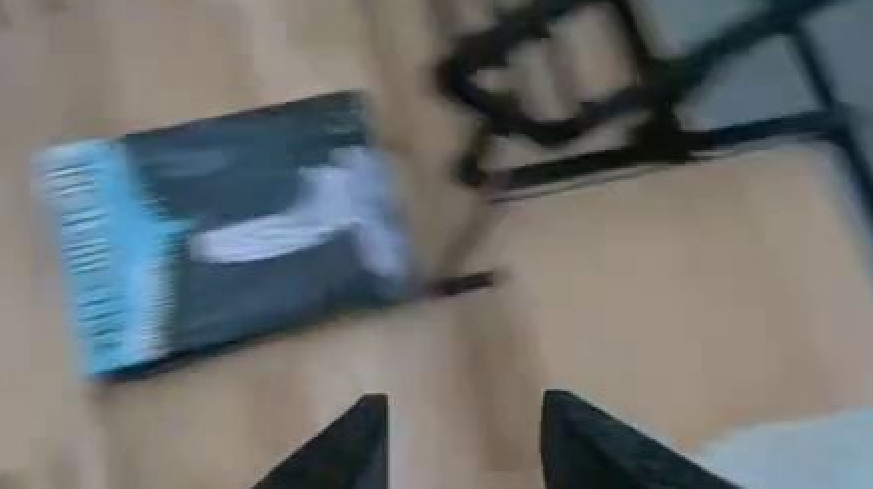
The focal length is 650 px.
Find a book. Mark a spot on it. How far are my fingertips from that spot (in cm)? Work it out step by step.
Where the fingertips would meet: at (475, 423), depth ~ 10.9 cm
Book: at (228, 224), depth ~ 42.6 cm
Ahead = object depth - fingertip depth = 42.6 - 10.9 = 31.7 cm
Right of the fingertips ~ -13.3 cm
Down from the fingertips ~ -7.8 cm
Total distance = sqrt(ahead**2 + right**2 + down**2) = sqrt(31.7**2 + (-13.3)**2 + (-7.8)**2) = 35.3 cm
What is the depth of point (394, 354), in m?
0.444
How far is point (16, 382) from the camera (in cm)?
40.6
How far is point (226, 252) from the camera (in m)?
0.421
